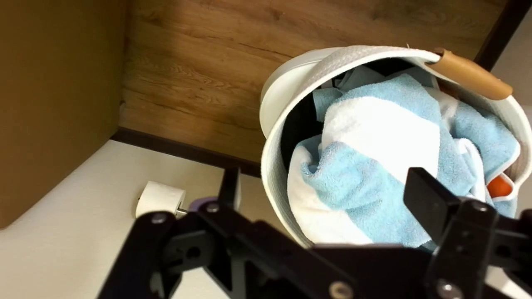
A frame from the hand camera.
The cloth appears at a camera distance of 43 centimetres.
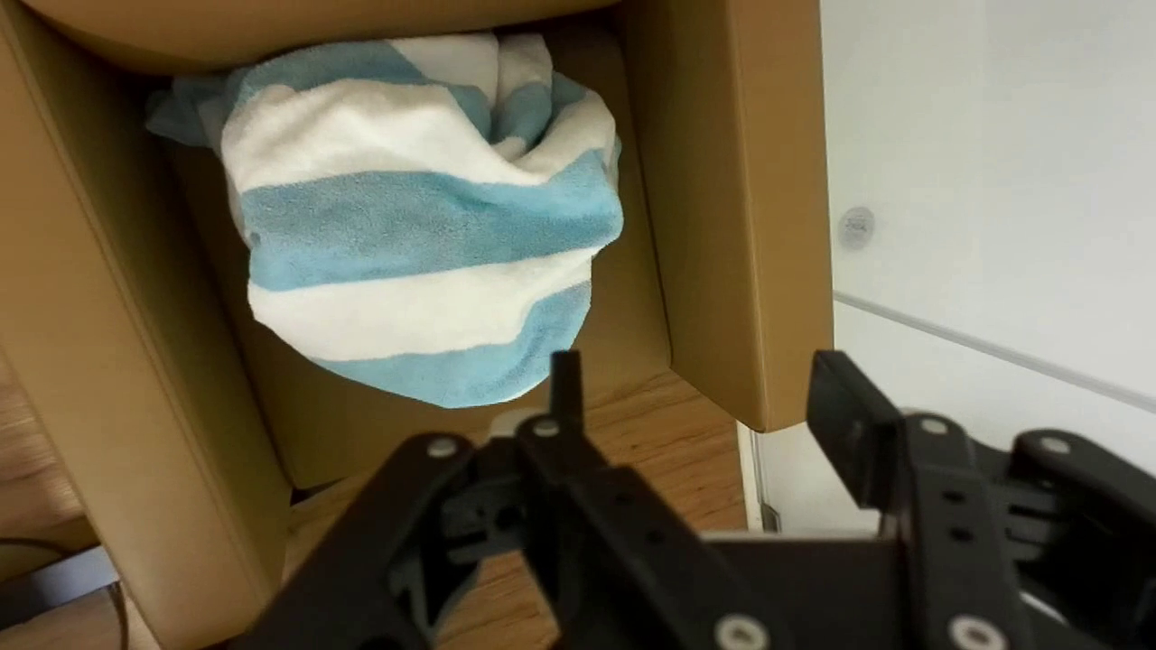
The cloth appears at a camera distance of 56 centimetres.
